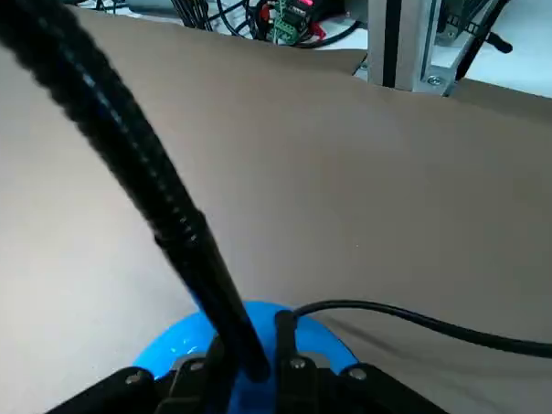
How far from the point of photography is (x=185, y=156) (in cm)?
29.0

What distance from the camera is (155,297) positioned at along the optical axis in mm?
220

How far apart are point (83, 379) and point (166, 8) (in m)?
0.445

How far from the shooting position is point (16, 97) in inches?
16.03

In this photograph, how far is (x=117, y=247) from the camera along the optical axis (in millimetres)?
249

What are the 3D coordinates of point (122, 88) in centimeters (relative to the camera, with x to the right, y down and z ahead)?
(-2.4, -1.9, 5.5)

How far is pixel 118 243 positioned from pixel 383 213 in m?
0.183

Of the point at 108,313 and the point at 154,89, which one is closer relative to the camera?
the point at 108,313

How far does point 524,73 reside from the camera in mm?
278

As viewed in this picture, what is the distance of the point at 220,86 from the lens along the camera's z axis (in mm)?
338

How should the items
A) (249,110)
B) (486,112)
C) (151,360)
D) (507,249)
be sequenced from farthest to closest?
(249,110), (486,112), (507,249), (151,360)

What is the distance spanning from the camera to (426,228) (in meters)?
0.211

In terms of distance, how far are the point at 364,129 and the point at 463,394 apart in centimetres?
18.2

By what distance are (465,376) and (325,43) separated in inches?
12.75

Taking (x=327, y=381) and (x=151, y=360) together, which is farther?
(x=151, y=360)

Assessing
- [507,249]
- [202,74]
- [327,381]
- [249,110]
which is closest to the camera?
[327,381]

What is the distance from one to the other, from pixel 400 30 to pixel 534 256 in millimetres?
167

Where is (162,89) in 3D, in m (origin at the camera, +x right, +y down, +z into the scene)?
(-0.114, -0.118, 0.356)

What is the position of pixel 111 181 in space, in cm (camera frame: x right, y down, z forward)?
(-13.4, -2.1, 29.1)

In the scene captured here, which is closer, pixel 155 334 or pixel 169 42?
pixel 155 334

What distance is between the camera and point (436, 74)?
27.9 centimetres

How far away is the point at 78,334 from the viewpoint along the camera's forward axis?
21.6 cm

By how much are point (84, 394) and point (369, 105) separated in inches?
10.27
